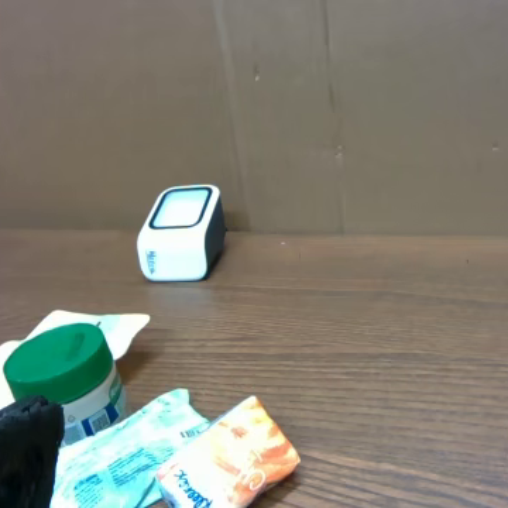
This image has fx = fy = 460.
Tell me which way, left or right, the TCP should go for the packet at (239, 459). left
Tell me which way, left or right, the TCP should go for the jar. left
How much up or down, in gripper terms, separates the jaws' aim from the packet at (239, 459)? down by 0.156 metres
